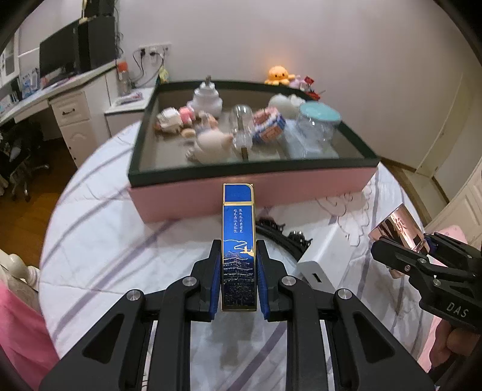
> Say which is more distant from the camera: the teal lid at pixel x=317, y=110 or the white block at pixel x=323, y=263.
The teal lid.
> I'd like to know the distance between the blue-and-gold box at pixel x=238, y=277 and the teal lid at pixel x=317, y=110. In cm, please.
22.1 centimetres.
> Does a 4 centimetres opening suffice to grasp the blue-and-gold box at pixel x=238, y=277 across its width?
Yes.
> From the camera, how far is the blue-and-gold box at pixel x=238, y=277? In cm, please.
10.2 centimetres.
